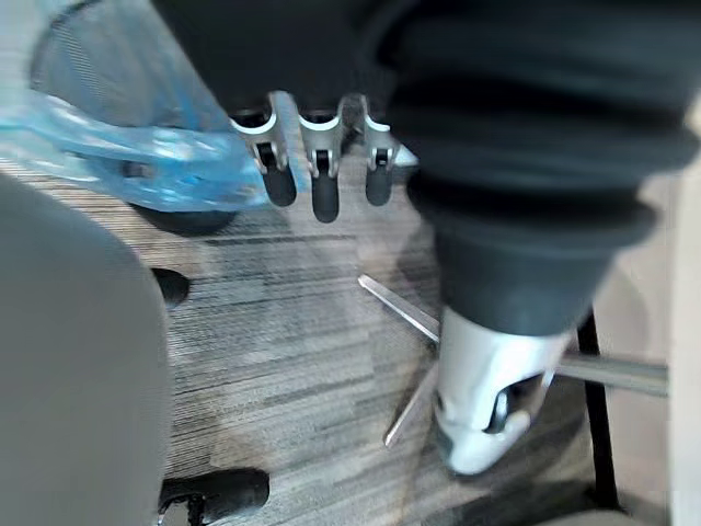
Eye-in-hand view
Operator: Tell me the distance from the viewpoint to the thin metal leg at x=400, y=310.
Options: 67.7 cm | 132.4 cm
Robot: 67.7 cm
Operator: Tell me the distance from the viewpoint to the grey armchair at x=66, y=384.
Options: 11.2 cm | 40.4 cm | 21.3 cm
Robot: 11.2 cm
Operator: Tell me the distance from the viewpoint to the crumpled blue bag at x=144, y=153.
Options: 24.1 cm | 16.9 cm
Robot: 24.1 cm
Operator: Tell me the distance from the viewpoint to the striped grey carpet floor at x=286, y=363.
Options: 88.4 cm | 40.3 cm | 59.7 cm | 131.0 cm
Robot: 59.7 cm
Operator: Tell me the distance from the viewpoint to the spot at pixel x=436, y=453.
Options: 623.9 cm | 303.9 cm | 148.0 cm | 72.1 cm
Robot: 72.1 cm
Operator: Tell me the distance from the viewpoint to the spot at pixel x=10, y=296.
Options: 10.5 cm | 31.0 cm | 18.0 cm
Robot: 10.5 cm
